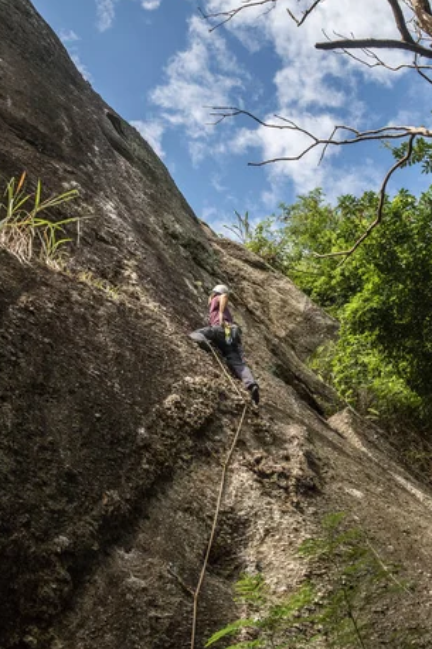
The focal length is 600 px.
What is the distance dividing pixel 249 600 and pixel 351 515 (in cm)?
122

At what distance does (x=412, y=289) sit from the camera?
33.1 ft

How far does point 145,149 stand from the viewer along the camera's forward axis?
1094cm

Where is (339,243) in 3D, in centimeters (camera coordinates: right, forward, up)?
(268, 1296, 178)

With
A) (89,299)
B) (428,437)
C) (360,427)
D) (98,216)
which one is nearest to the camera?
(89,299)

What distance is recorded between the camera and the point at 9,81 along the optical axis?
23.0 ft

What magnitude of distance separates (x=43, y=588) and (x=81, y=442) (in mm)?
736

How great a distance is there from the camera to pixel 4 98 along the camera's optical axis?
21.6ft

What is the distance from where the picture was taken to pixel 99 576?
2.68 meters

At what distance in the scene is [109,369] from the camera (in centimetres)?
360

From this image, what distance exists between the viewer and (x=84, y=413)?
3.20m

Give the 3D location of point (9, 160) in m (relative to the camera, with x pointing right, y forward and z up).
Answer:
(-1.93, 5.55, 1.53)

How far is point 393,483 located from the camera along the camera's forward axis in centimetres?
553

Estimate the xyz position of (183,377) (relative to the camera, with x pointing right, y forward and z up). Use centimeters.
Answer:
(-22, 411, -36)

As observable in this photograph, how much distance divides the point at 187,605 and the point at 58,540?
2.15 ft

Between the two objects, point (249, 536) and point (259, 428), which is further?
point (259, 428)

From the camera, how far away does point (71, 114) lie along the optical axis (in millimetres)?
7808

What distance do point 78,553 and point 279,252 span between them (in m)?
17.0

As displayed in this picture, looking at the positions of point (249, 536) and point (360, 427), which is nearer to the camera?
point (249, 536)

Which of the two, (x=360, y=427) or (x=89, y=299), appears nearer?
(x=89, y=299)

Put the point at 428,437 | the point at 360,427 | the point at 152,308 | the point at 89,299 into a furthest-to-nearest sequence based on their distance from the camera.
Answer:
the point at 428,437, the point at 360,427, the point at 152,308, the point at 89,299

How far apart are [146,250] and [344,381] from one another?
6.12 metres

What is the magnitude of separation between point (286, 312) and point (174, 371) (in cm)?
918
